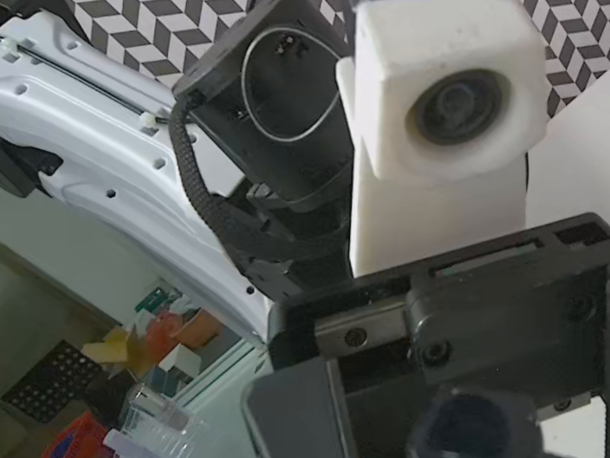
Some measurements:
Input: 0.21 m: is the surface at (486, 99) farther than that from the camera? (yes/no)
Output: No.
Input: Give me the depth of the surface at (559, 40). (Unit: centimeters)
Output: That's 62.3 cm.
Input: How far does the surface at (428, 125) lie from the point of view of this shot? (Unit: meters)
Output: I'd estimate 0.120 m.
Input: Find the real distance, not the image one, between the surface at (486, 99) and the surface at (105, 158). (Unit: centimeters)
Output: Roughly 27.2 cm.
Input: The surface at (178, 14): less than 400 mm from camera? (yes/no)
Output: No.
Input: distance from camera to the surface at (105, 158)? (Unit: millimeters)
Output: About 349 mm.
